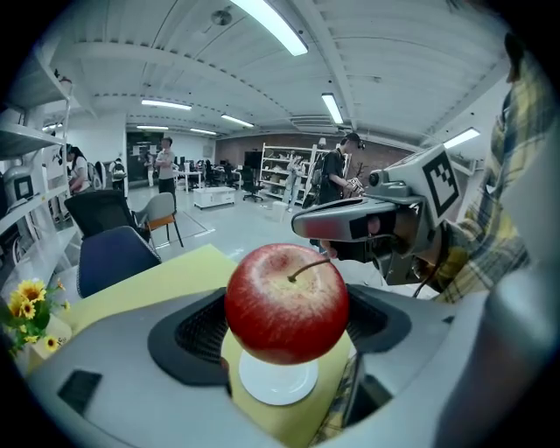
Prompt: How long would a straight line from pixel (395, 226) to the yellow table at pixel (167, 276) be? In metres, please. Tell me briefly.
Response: About 0.57 m apart.

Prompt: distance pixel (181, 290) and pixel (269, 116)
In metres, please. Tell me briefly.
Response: It's about 5.21 m.

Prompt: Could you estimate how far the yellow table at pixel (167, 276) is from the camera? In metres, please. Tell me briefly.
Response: Roughly 0.34 m from the viewpoint.

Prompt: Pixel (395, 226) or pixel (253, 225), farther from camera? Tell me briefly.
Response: I think pixel (253, 225).

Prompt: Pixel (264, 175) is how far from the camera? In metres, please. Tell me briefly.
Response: I'd say 5.00 m.

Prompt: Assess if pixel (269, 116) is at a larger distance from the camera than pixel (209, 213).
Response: Yes.

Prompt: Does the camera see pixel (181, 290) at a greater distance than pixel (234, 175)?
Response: No.

